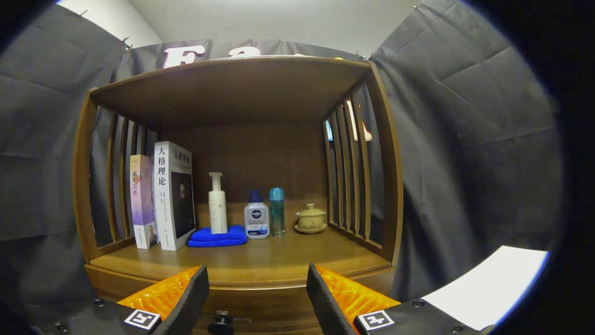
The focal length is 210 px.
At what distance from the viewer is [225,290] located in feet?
0.722

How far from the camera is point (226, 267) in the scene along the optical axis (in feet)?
0.954

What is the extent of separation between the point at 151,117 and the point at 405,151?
3.712ft

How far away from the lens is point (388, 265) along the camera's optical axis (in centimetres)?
28.0

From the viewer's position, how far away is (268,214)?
0.489m

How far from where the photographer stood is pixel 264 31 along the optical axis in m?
1.230

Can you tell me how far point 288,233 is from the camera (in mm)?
525

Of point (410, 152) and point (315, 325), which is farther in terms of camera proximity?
point (410, 152)

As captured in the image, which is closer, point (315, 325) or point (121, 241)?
point (315, 325)

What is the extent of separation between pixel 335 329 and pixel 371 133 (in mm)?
1189

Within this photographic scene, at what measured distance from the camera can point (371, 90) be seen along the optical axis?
35.0 cm

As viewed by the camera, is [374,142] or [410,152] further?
[374,142]

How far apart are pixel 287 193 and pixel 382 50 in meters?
1.405

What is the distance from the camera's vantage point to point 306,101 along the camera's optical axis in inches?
18.97

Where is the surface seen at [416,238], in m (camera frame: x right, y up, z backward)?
(0.601, -0.371, -0.844)

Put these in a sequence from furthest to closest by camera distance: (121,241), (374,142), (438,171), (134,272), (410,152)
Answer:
1. (374,142)
2. (410,152)
3. (438,171)
4. (121,241)
5. (134,272)

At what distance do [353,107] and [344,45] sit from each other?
1.349 meters

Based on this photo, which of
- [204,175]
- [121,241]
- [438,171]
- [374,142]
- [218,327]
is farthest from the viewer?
[374,142]

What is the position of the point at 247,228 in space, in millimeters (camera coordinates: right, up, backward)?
(-119, -168, -469)

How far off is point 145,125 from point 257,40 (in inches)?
44.50

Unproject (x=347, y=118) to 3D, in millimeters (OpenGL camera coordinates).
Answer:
(119, 134, -469)

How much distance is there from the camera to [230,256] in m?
0.342

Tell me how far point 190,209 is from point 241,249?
0.662 ft
